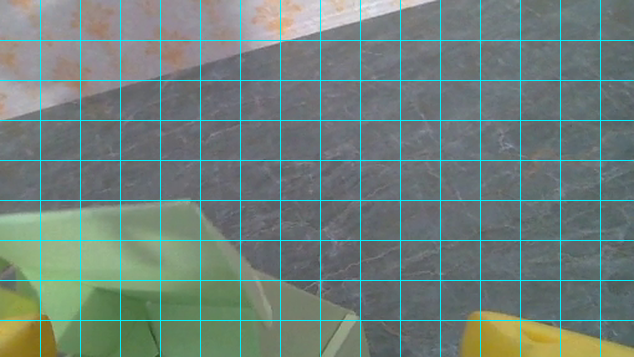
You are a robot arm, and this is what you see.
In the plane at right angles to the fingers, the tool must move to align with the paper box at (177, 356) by 0.047 m to the left and 0.162 m down.
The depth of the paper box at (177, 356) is 0.288 m.
